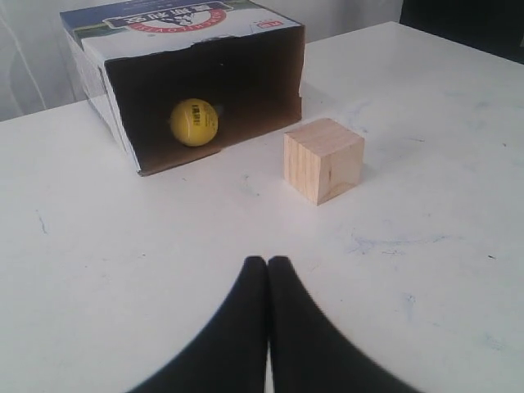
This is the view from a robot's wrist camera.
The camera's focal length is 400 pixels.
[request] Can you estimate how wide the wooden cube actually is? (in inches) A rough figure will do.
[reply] 3 in
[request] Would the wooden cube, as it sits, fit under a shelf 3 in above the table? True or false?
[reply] true
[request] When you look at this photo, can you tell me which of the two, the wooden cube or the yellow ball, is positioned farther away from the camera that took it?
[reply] the yellow ball
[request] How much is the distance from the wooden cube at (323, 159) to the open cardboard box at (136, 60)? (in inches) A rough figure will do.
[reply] 8 in
